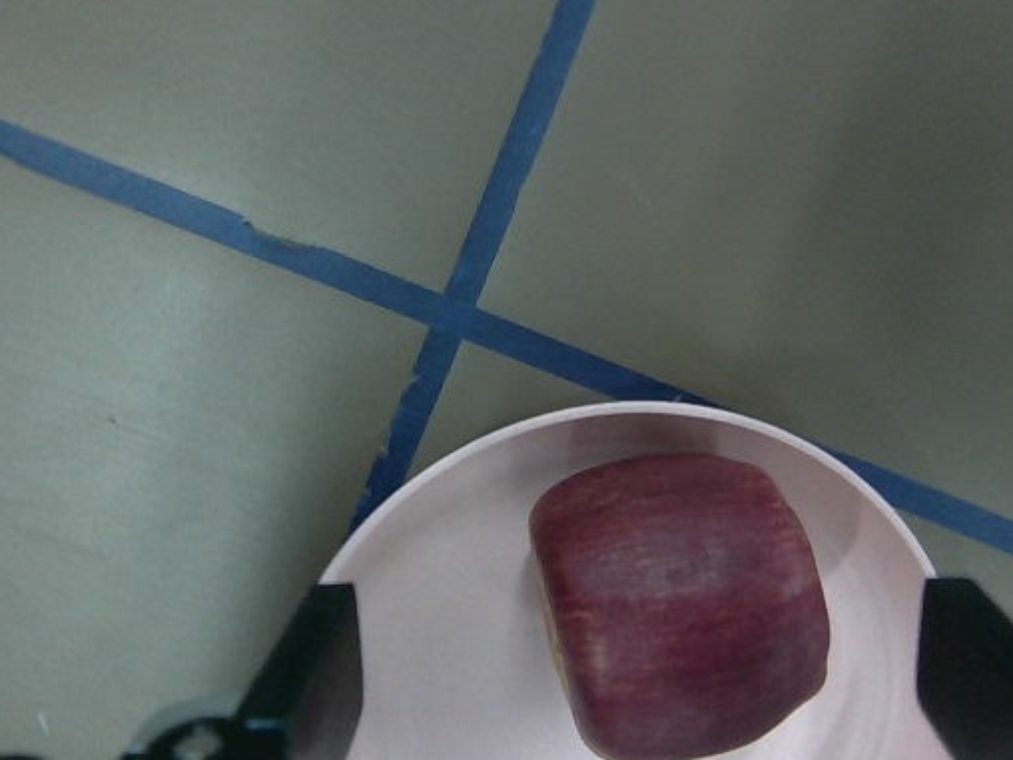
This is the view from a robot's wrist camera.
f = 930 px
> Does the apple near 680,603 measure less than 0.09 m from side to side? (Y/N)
Y
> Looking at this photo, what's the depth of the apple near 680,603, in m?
0.21 m
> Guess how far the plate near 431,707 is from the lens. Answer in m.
0.28 m
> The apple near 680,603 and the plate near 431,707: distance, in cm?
11 cm
